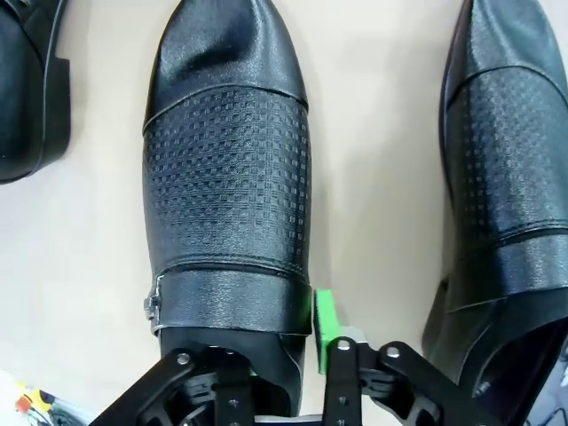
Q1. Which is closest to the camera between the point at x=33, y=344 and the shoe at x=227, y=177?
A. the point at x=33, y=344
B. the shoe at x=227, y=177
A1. B

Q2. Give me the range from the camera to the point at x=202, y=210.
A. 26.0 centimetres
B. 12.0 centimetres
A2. B

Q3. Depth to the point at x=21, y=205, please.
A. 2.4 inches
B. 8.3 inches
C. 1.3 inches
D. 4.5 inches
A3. B

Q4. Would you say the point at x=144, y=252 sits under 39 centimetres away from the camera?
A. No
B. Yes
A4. B

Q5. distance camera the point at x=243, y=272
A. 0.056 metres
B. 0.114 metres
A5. B

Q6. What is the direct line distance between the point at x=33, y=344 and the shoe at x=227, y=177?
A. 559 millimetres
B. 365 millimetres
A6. B

